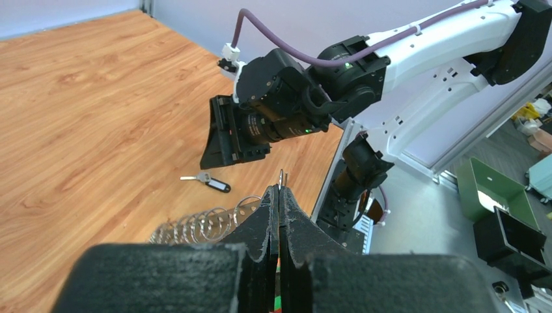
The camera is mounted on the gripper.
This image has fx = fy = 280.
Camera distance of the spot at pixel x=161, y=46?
74.6 cm
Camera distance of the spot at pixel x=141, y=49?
70.7 cm
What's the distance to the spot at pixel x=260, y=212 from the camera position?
10.4 cm
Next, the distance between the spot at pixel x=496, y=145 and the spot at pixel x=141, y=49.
405.1 cm
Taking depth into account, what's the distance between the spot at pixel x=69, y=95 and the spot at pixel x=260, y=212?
59.4 cm
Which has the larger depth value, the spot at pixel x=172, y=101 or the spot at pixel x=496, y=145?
the spot at pixel x=496, y=145
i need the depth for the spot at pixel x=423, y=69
34.4 cm
